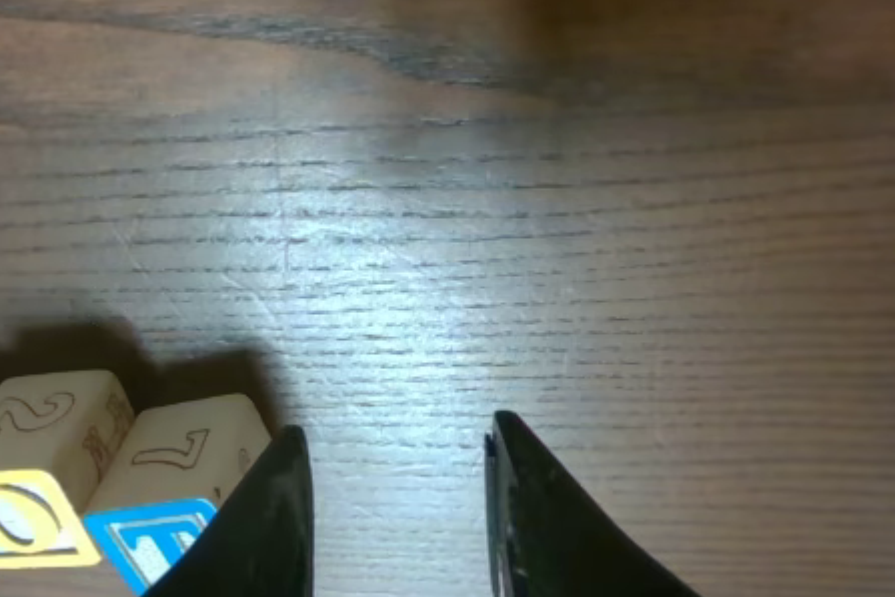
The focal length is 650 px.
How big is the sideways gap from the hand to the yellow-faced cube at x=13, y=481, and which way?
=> left 7.4 centimeters
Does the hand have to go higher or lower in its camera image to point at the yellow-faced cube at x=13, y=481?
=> down
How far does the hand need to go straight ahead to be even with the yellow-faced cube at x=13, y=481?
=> 2.5 centimeters
